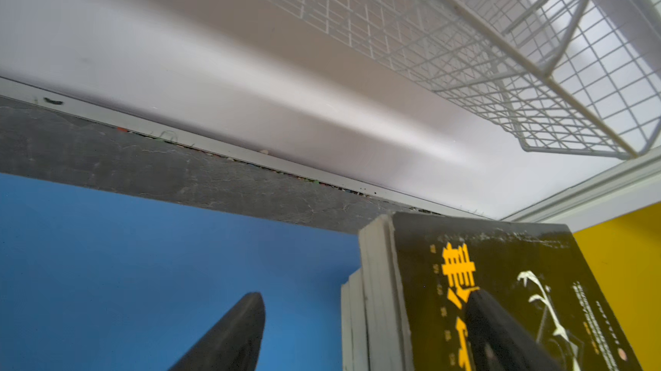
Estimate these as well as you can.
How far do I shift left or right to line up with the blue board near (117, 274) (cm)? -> Best guess: 11.8 cm to the left.
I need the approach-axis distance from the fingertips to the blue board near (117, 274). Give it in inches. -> Close to 1.2 in.
